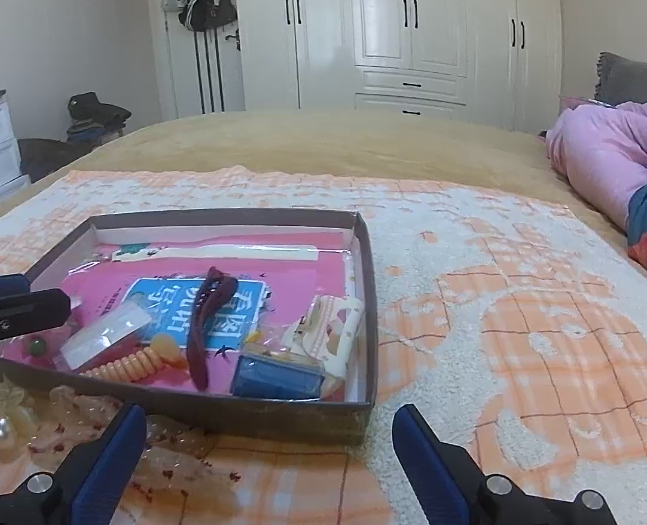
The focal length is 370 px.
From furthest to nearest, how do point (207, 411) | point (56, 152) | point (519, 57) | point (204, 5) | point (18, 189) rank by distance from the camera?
point (204, 5) > point (519, 57) > point (56, 152) > point (18, 189) > point (207, 411)

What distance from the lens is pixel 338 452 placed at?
17.7 centimetres

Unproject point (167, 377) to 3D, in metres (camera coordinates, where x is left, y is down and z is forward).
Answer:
(0.100, 0.073, 0.213)

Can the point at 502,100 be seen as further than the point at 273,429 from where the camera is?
Yes

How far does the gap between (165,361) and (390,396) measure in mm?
144

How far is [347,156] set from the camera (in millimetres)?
726

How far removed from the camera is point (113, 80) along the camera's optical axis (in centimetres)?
227.5

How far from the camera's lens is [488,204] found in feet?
1.72

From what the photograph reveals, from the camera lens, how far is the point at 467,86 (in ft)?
7.44

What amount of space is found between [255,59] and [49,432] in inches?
107.01

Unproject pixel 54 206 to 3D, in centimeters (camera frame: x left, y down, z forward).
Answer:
(46.4, -11.8, 51.8)

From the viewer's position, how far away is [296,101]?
97.78 inches

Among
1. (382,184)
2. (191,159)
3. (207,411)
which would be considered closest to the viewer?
(207,411)

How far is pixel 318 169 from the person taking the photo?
2.051 ft

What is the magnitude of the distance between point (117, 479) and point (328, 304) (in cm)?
17.6

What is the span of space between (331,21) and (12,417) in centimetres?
271.7

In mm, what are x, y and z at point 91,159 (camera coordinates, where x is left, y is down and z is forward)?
(628, -314, 849)

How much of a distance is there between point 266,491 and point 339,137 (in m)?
0.89

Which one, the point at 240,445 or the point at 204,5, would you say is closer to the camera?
the point at 240,445

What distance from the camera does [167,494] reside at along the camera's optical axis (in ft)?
0.47

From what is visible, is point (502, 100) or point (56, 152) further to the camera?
point (502, 100)

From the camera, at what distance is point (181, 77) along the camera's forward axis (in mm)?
2895

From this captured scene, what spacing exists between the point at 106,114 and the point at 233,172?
201.7 cm
